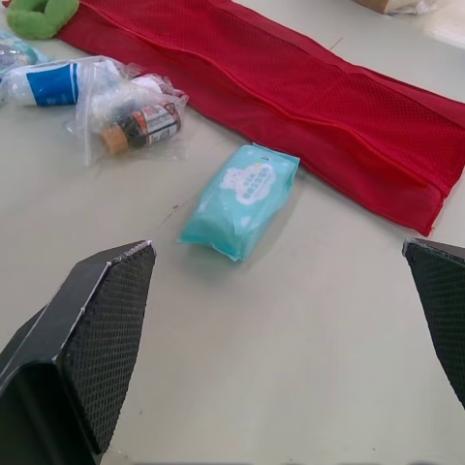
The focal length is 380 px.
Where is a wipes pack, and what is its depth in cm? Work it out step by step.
Position in the image: (241, 199)
Opposite edges: (211, 180), (270, 222)
Size in pixels = sqrt((270 - 211)^2 + (222 - 180)^2) = 72 px
Actual size ≈ 5.1 cm
Depth = focal length * actual size / size in pixels = 380 * 5.1 / 72 = 26.9 cm
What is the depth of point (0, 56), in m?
0.35
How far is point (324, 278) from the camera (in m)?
0.25
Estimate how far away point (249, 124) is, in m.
0.33
